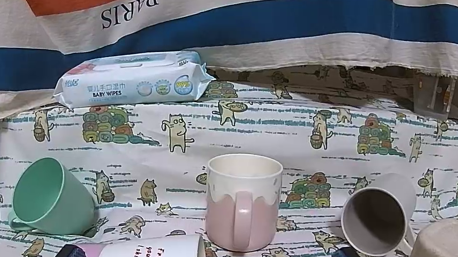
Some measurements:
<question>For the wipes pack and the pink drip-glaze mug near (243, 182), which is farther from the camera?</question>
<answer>The wipes pack</answer>
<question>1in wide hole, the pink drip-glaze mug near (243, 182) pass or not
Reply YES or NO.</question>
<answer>NO</answer>
